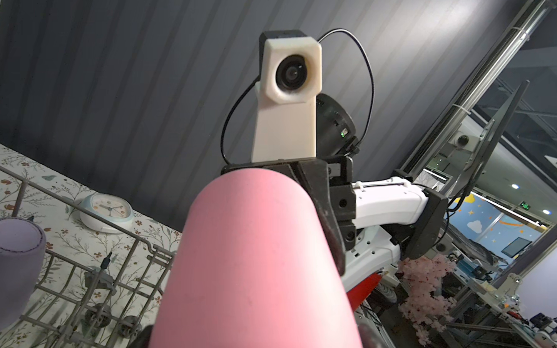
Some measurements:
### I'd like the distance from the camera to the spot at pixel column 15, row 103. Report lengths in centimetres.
55.7

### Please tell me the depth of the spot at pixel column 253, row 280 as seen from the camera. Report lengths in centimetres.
7.2

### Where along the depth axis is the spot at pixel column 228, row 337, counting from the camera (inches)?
2.4

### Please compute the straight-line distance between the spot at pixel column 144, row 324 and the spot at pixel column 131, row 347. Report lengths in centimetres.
41.7

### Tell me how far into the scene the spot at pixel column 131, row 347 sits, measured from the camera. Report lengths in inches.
2.8

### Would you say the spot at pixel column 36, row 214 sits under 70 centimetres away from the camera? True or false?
true

